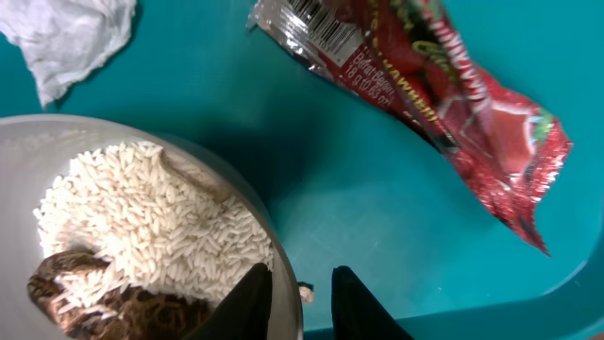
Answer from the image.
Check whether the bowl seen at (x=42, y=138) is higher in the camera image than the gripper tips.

Yes.

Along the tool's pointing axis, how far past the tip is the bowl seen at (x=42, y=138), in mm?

27 millimetres.

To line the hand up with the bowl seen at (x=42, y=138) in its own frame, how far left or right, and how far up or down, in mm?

88 millimetres left; 37 millimetres up.

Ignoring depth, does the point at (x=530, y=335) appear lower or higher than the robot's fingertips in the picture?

Lower.

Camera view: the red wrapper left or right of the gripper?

Right.

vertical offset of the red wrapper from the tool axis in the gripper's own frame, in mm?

65 millimetres up.

